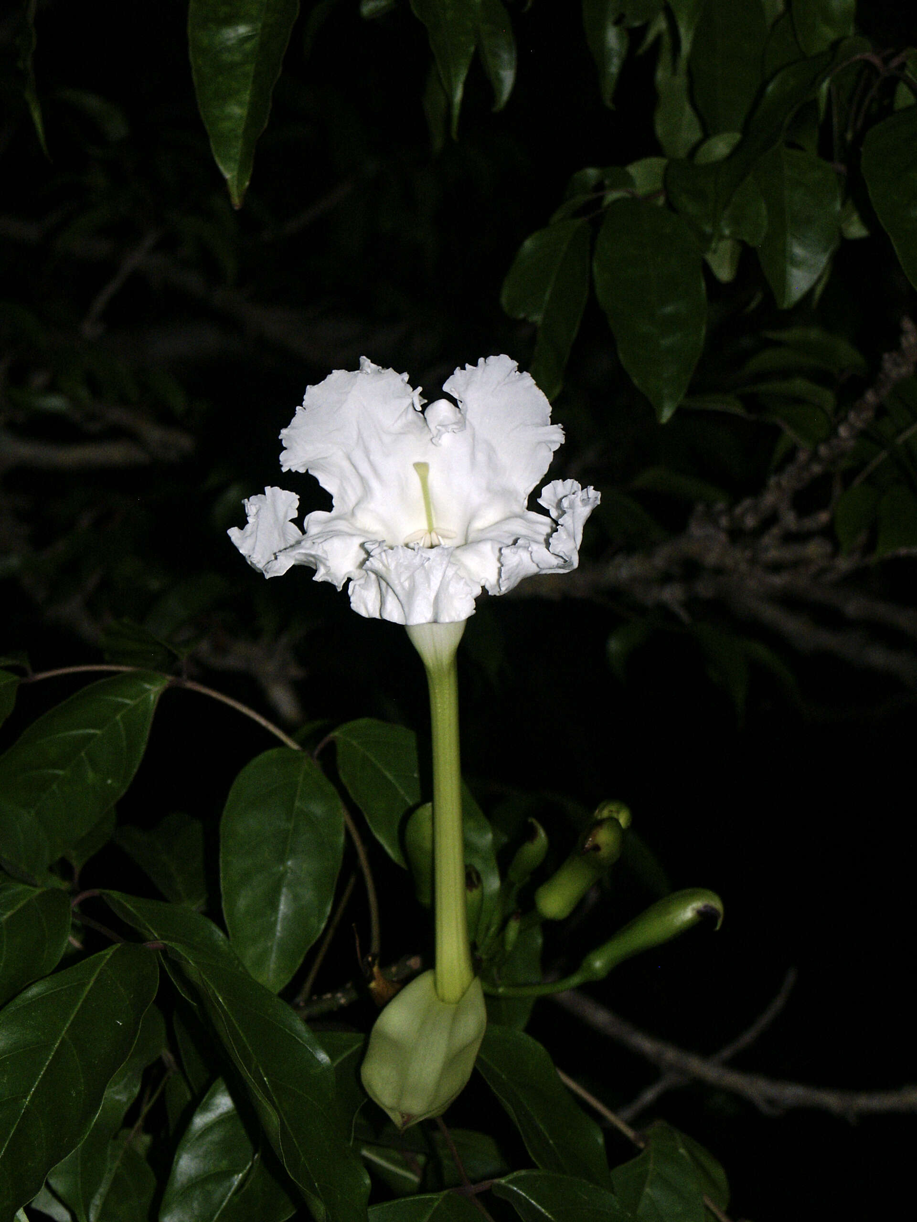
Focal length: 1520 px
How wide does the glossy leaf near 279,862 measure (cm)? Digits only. 3
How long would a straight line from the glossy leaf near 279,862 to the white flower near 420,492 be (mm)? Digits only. 92
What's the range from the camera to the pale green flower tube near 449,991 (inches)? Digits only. 13
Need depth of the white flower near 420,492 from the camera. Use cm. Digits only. 35
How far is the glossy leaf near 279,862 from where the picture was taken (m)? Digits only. 0.35
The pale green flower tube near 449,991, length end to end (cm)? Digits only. 11
